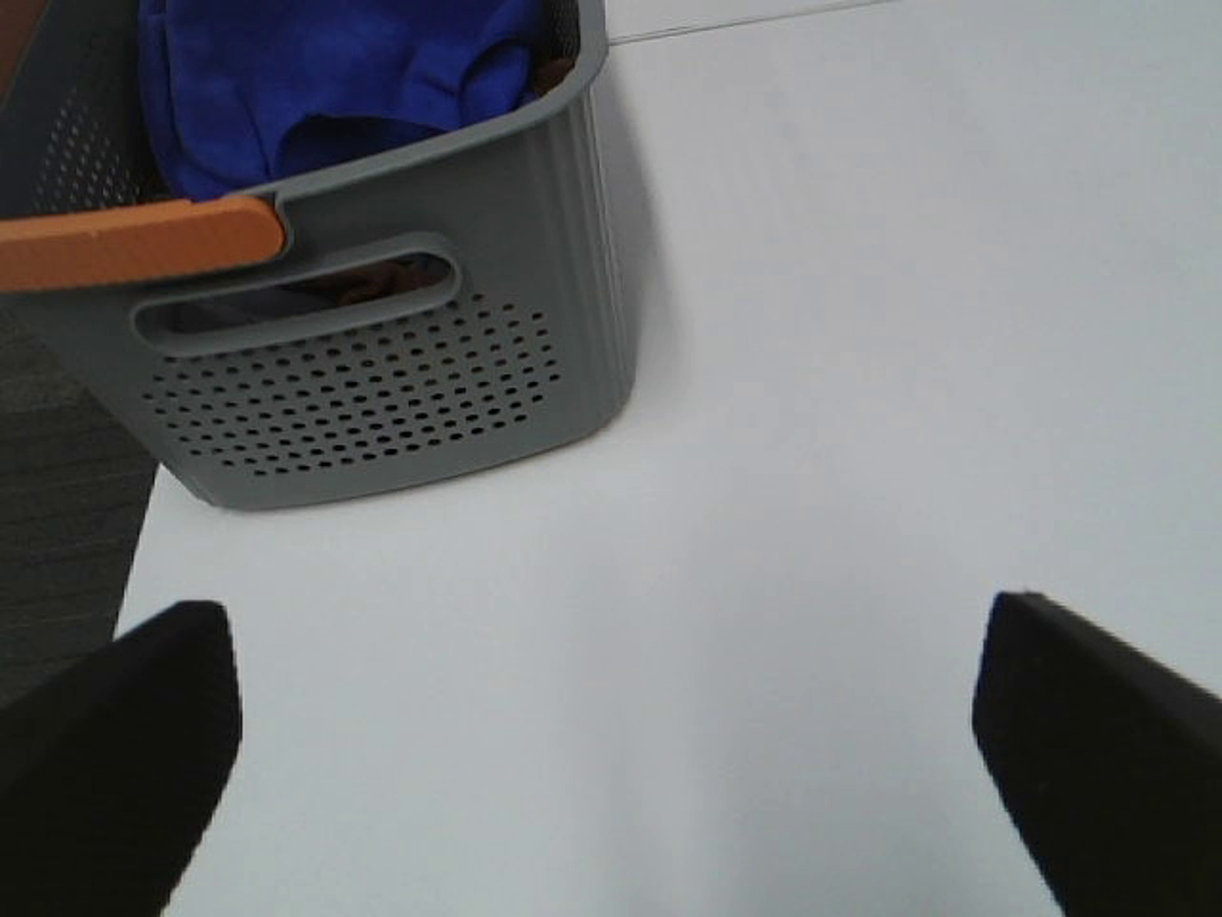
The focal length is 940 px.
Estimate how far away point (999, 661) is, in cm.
11.6
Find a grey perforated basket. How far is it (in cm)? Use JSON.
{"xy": [382, 381], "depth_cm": 39.6}
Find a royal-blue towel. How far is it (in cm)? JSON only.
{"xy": [327, 77], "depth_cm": 56.2}
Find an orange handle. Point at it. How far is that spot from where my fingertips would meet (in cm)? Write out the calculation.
Where the fingertips would meet: at (607, 664), depth ≈ 12.1 cm
Orange handle: at (134, 245), depth ≈ 31.3 cm
Forward = object depth − fingertip depth = 31.3 − 12.1 = 19.2 cm
Right of the fingertips ≈ -15.5 cm
Down from the fingertips ≈ -8.8 cm
Total distance = √(forward² + right² + down²) = √(19.2² + (-15.5)² + (-8.8)²) = 26.2 cm
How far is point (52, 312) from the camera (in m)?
0.346
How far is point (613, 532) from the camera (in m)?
0.438
